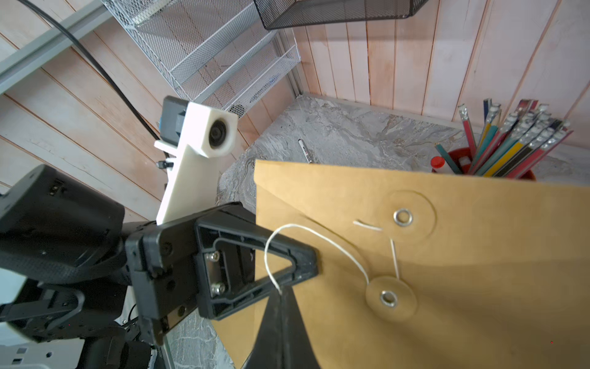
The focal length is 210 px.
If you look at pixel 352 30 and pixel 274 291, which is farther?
pixel 352 30

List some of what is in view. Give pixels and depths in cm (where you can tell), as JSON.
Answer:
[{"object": "file bag", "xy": [447, 255], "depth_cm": 9.2}, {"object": "string", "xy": [316, 233]}]

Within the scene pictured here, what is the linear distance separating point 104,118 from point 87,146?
2.80 inches

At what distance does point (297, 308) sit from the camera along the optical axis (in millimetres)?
79

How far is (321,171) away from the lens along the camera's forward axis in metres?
0.11

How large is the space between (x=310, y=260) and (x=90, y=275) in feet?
0.56

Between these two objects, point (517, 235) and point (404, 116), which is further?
point (404, 116)

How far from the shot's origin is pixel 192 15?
1.564ft

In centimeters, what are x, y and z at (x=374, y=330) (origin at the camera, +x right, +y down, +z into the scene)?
(4.9, 7.5, 11.2)

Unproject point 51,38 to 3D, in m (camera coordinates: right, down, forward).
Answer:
(-0.415, -0.241, 0.369)

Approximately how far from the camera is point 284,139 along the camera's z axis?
0.65 meters

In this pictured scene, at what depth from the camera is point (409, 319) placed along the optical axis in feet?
0.34

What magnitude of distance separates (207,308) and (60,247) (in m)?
0.11

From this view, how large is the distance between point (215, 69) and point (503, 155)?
58.6 centimetres

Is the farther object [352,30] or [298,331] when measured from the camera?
[352,30]

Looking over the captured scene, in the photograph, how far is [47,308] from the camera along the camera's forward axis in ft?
0.54

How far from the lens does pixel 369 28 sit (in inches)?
18.35

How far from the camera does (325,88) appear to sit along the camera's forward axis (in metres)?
0.69
